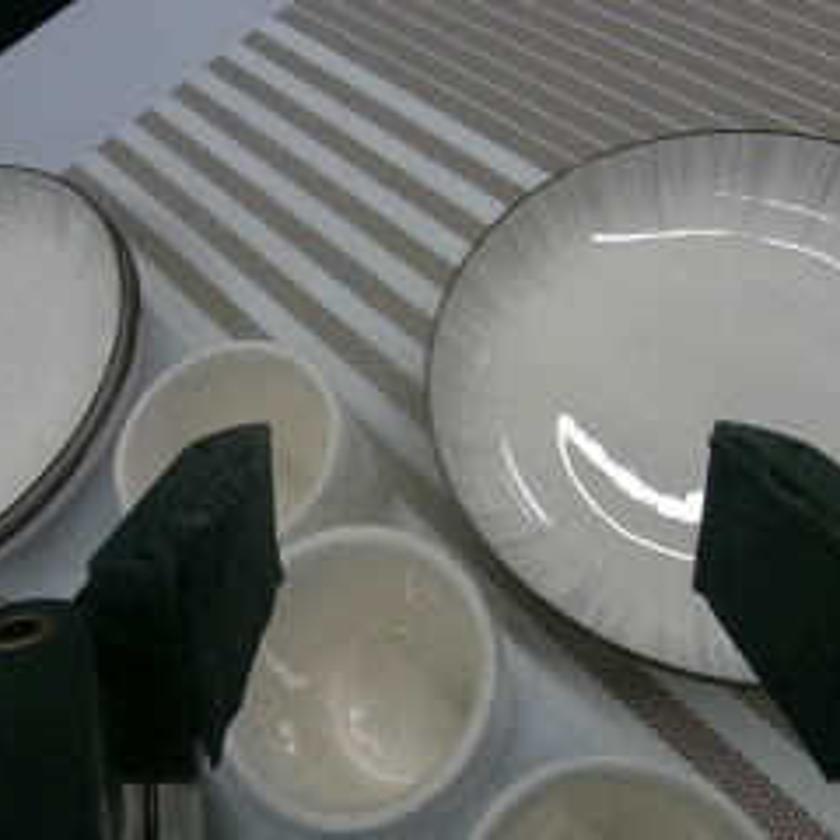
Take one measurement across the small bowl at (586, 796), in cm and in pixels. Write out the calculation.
Real size ~ 4.2 cm
Edges: (495, 798), (726, 798)
Size in the image = 726 - 495 = 231 px
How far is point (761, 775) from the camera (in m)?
0.197
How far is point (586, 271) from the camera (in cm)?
26.7
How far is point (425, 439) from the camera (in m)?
0.259
